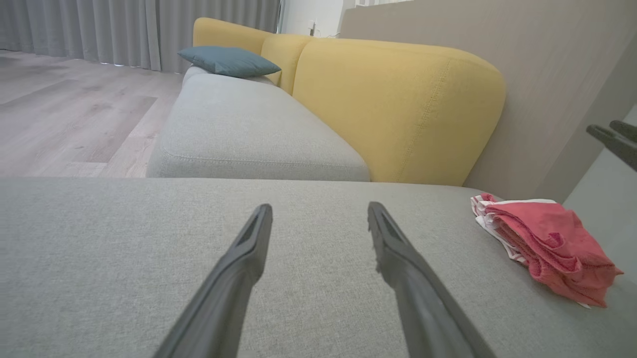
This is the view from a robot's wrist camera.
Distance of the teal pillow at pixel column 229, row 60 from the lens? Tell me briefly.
Close to 145.2 cm.
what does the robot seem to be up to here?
tidying cloth on a sofa
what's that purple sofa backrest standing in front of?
the backrest is actually yellow, not purple, and it's in front of a brown panel.
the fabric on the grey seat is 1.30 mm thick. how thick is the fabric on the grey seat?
the grey seat's fabric is 1.30 mm thick.
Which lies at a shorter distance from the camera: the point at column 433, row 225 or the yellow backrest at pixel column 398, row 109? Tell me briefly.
The point at column 433, row 225.
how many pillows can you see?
just one
